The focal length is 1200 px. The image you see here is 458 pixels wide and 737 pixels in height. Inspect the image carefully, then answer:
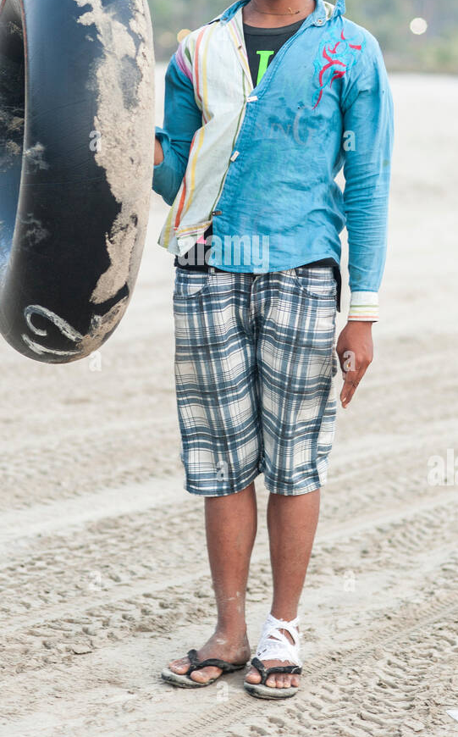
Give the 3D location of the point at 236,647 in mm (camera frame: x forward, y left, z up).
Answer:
(3150, -19, -716)

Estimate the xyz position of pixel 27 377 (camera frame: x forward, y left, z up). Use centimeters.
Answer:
(597, 100, -4)

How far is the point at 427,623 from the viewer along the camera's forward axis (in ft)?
11.4

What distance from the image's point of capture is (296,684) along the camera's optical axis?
120 inches

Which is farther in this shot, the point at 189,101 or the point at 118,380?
the point at 118,380

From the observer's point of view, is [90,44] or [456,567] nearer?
[90,44]

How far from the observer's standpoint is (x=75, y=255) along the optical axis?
274 centimetres

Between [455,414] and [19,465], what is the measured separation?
6.81ft

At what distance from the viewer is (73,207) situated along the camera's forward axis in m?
2.71

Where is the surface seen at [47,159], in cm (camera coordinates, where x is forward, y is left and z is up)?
(270, 41, 47)

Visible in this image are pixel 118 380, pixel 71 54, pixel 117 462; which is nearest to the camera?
pixel 71 54

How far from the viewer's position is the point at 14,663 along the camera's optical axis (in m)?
3.14

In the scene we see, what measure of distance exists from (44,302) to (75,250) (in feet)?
0.52

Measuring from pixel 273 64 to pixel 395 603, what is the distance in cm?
165

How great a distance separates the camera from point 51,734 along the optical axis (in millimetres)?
2785

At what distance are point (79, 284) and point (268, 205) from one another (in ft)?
1.63

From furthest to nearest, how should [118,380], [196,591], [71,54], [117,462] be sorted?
[118,380]
[117,462]
[196,591]
[71,54]

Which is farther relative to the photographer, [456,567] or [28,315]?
[456,567]

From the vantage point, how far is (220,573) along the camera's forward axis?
3128 mm

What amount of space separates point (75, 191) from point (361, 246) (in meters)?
0.73

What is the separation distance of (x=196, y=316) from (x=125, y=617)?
99cm

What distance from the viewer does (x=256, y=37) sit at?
9.55ft

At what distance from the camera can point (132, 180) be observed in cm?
274
